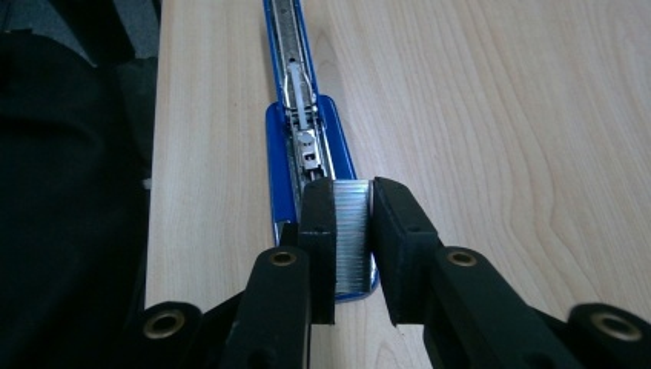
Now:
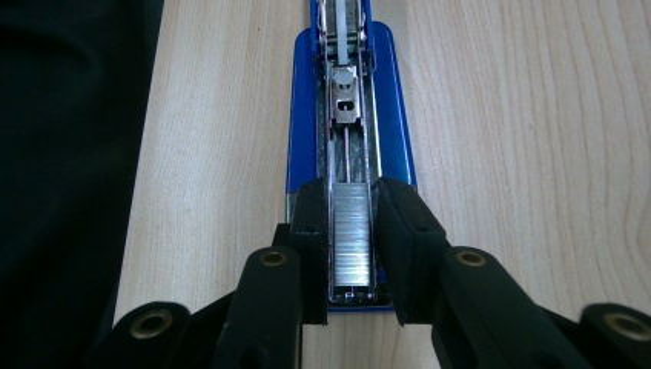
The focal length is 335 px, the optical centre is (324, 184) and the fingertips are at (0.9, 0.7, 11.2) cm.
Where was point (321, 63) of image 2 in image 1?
[288, 128]
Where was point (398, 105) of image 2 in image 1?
[344, 151]
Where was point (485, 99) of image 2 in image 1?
[404, 142]
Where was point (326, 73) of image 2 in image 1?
[293, 135]
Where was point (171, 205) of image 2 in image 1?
[181, 244]
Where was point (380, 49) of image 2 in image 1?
[327, 114]
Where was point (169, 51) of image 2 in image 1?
[166, 126]
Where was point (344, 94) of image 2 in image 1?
[308, 149]
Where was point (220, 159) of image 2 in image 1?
[217, 204]
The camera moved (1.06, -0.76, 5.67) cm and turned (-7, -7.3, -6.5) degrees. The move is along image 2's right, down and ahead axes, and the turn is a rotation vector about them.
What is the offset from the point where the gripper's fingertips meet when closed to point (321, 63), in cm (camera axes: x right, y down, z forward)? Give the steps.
Same point in image 1: (288, 128)
Lens distortion: small
Without the rotation = (288, 128) rotated by (7, 7.3, 6.5) degrees = (339, 84)
Parallax in y = 84 - 63 = 21 px
Pixels from centre = 84 - 184 = -100 px
Depth = (focal length · move down - pixels from centre · move ahead) / parallax = (335 · (-0.76) - (-100) · 5.67) / 21 = (-254.6 - (-567)) / 21 = 312.4 / 21 = 14.9 cm
Right of the camera = (x - centre x) · depth / focal length = (321 - 324) · 14.9 / 335 = -0.1 cm
Down from the camera = (y - centre y) · depth / focal length = (63 - 184) · 14.9 / 335 = -5.4 cm
Offset = (right, down, depth) - fingertips = (-0.1, -5.4, 14.9) - (0.9, 0.7, 11.2) = (-1.0, -6.1, 3.7) cm
Would closing now pinch that exact spot? no
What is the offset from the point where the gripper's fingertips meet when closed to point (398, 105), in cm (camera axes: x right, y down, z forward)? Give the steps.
Same point in image 1: (344, 151)
Lens distortion: small
Without the rotation = (344, 151) rotated by (7, 7.3, 6.5) degrees = (394, 113)
Parallax in y = 113 - 105 = 8 px, too small to triangulate
Depth by eye ≈ 14.9 cm
Right of the camera = (x - centre x) · depth / focal length = (398 - 324) · 14.9 / 335 = 3.3 cm
Down from the camera = (y - centre y) · depth / focal length = (105 - 184) · 14.9 / 335 = -3.5 cm
Offset = (right, down, depth) - fingertips = (3.3, -3.5, 14.9) - (0.9, 0.7, 11.2) = (2.4, -4.2, 3.7) cm
Would closing now pinch that exact spot? no
